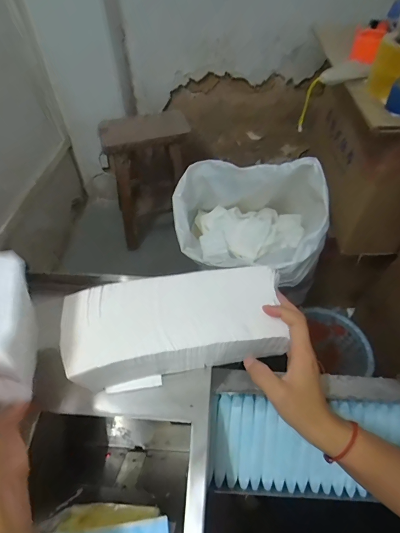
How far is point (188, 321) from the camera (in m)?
0.368
